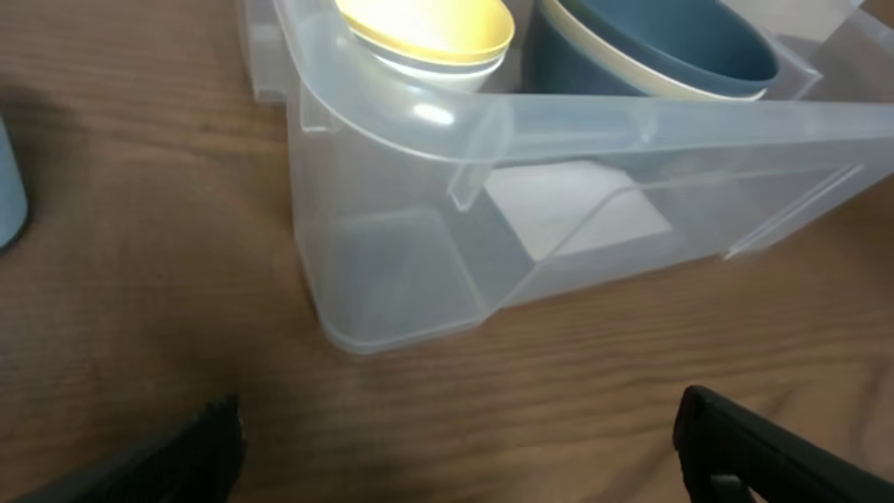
<question>Work out how far the gripper fingertips are from the dark blue bowl located at (687, 37).</question>
<answer>The gap is 38.5 centimeters.</answer>
<question>Robot, how far up or down in your own frame do you need to shift to line up with the yellow bowl located at (449, 32)?</question>
<answer>Go 7.1 centimeters up.</answer>
<question>I need the approach-axis distance from the fingertips to the yellow bowl located at (449, 32).</question>
<answer>The yellow bowl located at (449, 32) is 27.3 centimeters ahead.</answer>
